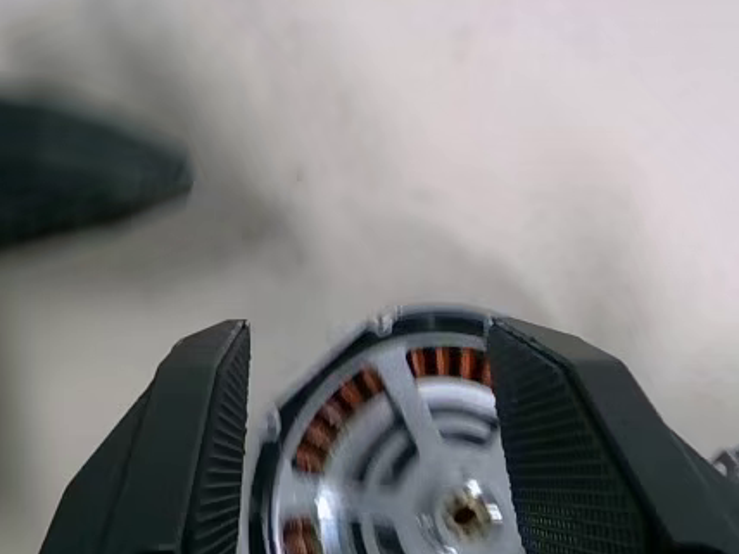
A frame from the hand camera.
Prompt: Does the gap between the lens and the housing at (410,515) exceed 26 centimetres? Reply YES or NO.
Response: NO

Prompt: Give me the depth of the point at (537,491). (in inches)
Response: About 3.4 inches

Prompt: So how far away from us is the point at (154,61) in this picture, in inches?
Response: About 7.6 inches

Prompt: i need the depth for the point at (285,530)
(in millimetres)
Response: About 134 millimetres

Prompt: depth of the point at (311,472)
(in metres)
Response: About 0.137 metres

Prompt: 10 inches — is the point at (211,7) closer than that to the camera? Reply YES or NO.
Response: YES

